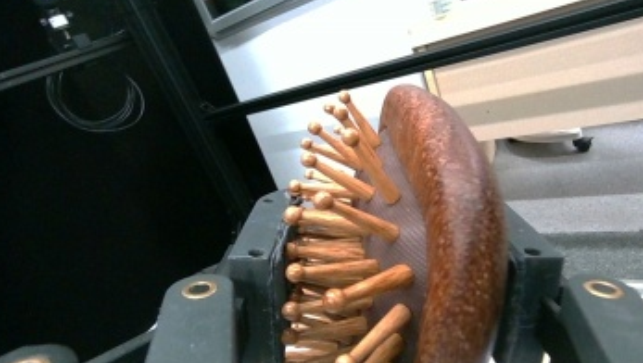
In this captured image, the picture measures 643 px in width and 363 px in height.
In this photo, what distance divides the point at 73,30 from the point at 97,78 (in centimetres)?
14.7

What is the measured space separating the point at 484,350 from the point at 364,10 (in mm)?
1289

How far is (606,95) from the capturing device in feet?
3.510

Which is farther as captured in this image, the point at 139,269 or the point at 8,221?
the point at 139,269

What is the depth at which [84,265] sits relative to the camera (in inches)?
48.59

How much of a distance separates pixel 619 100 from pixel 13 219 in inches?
65.83

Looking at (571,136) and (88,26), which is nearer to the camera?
(88,26)

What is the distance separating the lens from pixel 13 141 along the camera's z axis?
3.692 feet

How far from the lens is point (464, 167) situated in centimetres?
7.6

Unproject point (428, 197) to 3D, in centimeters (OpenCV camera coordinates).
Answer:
(2.1, 0.3, 7.8)

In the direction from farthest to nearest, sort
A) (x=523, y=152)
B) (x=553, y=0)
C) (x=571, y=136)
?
1. (x=523, y=152)
2. (x=571, y=136)
3. (x=553, y=0)

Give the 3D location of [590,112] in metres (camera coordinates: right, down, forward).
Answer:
(0.765, -0.198, 1.112)

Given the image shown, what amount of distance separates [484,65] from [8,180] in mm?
1360

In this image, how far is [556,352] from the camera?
0.246 feet

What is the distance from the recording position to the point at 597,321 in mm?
64

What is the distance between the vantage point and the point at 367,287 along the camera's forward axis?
0.085m

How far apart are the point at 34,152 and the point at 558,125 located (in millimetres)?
1513

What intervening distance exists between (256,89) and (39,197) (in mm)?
792

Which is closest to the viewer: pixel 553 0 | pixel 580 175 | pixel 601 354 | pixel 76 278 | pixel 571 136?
pixel 601 354

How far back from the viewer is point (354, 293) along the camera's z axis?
84 mm

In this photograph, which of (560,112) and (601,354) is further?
(560,112)

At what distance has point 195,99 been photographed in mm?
1386

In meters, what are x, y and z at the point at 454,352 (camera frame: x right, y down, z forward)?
(0.023, 0.029, 0.066)
